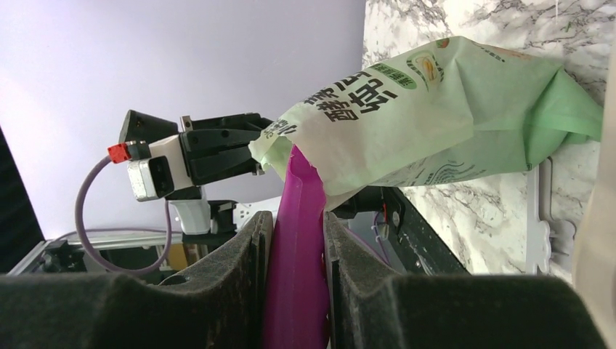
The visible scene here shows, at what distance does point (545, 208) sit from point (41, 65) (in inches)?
39.78

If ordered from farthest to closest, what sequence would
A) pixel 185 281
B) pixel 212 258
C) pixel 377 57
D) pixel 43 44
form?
pixel 43 44
pixel 377 57
pixel 212 258
pixel 185 281

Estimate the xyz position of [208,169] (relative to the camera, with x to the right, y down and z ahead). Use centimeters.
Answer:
(-11.3, -0.7, 35.0)

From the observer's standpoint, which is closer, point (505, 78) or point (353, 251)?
point (353, 251)

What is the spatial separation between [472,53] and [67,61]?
0.886m

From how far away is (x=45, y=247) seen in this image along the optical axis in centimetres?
86.2

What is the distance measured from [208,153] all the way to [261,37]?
1.736 feet

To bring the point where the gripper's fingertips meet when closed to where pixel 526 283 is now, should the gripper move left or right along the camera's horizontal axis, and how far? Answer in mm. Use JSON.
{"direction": "right", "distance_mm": 28}

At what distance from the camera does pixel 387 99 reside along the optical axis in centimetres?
20.4

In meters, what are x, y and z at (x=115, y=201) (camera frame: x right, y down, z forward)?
(-0.558, 0.073, 0.901)

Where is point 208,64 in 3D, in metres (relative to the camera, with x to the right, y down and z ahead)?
(-0.253, -0.281, 0.788)

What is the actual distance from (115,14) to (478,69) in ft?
2.649

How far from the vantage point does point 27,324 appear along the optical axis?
0.031m

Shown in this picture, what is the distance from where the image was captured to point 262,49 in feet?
2.590

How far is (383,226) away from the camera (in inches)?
27.30

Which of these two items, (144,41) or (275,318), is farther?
(144,41)

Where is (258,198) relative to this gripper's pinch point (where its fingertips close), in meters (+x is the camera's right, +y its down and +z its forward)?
(-0.152, 0.048, 0.815)

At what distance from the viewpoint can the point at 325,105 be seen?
20.5 centimetres

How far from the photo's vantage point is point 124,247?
956 millimetres

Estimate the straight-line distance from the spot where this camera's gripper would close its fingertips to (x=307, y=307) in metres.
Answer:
0.058

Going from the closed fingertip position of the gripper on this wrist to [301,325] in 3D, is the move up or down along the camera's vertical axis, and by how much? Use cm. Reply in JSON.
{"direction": "down", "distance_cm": 2.4}

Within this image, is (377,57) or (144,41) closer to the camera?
(377,57)

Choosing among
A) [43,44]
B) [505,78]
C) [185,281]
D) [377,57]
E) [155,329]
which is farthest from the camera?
[43,44]

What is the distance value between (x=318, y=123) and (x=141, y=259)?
3.324 feet

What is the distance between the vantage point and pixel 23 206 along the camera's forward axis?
2.355 m

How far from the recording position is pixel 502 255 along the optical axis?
0.343 meters

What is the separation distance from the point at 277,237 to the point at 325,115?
97 millimetres
